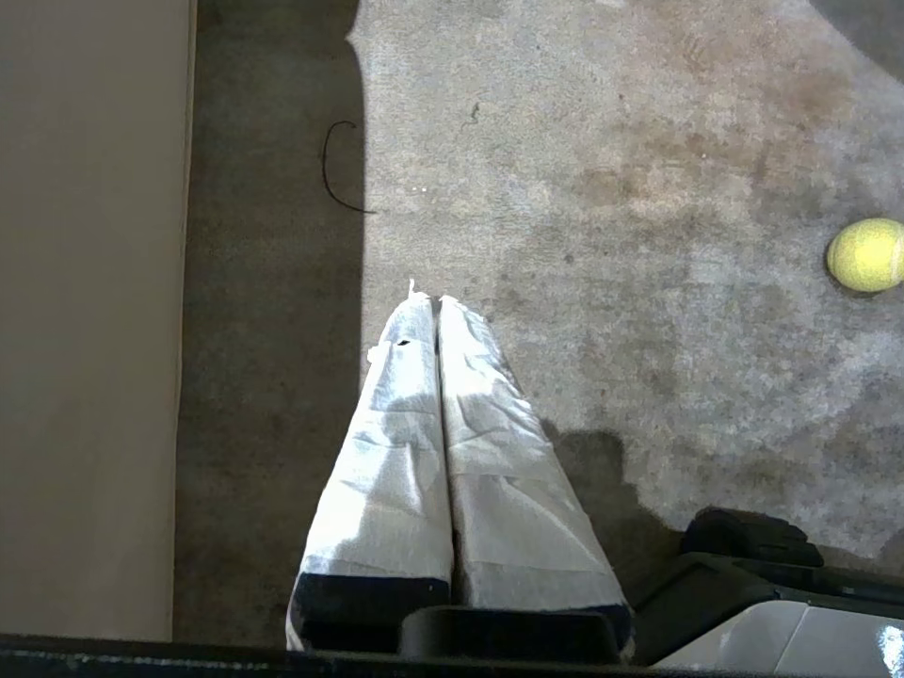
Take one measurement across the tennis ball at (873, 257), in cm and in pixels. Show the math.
Real size ≈ 6.7 cm
Edges: (861, 221), (884, 290)
Size in pixels = √((884 − 861)² + (290 − 221)²) = 73 px
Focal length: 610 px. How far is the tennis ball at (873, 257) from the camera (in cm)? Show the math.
Depth = focal length × real size ÷ size in pixels = 610 × 6.7 ÷ 73 = 56.0 cm
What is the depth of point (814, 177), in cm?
59.4
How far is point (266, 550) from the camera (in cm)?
60.6
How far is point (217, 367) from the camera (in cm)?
60.0
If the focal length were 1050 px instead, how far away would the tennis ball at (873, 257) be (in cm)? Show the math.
Depth = focal length × real size ÷ size in pixels = 1050 × 6.7 ÷ 73 = 96.4 cm
